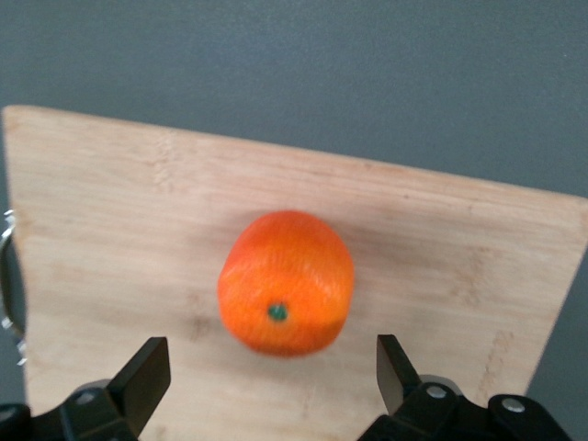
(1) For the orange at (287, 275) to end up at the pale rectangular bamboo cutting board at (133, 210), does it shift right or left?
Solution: left
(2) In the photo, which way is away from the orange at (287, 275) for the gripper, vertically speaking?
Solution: down
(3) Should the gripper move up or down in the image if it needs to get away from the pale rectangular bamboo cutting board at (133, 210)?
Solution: down
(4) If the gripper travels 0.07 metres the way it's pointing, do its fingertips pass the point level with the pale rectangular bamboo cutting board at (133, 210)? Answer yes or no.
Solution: yes
